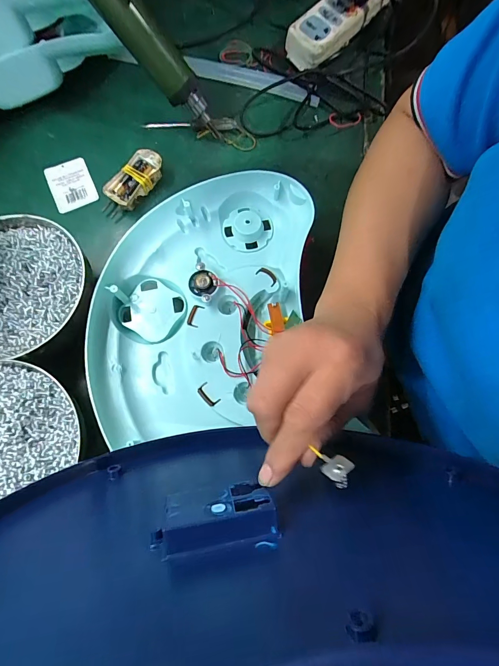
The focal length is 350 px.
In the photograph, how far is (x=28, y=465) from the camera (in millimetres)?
284

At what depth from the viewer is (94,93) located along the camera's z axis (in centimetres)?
44.4

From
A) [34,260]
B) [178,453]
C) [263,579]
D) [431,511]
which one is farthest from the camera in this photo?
[34,260]

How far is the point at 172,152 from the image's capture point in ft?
1.457

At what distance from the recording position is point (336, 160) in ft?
1.446

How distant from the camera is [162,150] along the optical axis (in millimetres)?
443

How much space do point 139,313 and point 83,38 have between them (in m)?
0.303

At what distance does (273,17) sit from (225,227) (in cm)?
33.7

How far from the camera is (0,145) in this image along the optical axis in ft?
1.426

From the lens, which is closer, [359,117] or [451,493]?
[451,493]

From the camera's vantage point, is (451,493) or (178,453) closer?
(451,493)

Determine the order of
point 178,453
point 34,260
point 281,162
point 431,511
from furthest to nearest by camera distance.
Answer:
1. point 281,162
2. point 34,260
3. point 178,453
4. point 431,511

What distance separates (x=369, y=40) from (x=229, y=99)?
0.653 ft

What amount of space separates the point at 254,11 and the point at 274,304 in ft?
1.390

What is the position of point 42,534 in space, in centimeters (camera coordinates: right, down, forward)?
(-12.5, 12.2, 20.8)

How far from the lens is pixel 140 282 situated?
359mm

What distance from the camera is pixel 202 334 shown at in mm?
341

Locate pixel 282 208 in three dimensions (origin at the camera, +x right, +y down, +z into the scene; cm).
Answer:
(3.6, -13.2, 37.4)

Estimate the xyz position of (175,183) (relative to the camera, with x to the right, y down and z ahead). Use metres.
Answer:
(-0.092, -0.186, 0.440)

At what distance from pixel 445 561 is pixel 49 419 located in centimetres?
29.7

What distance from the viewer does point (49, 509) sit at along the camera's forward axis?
8.74 inches

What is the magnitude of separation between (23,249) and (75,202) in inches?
4.66
